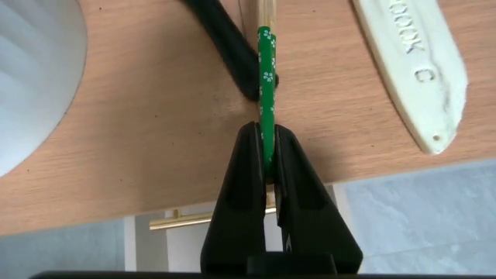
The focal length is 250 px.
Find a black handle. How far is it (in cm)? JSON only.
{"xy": [225, 53], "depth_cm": 15.5}
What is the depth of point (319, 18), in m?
0.16
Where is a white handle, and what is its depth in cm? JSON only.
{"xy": [410, 70], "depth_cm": 14.4}
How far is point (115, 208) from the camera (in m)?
0.15
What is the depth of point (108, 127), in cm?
15.7
